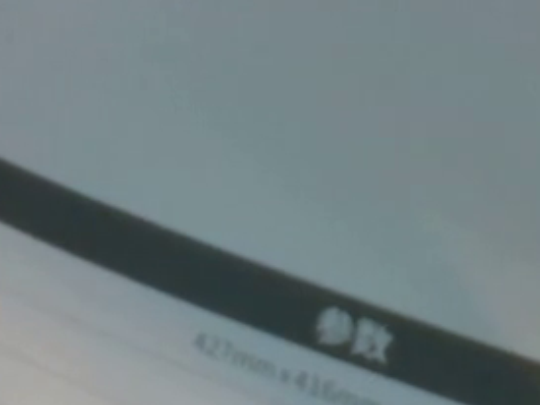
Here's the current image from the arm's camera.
viewer distance to point <295, 105>	0.14 m
camera-to-point <356, 185> distance	0.14 m
depth at the page at <372, 185>	0.13 m
farther from viewpoint point <48, 286> vs point <409, 113>	point <48, 286>
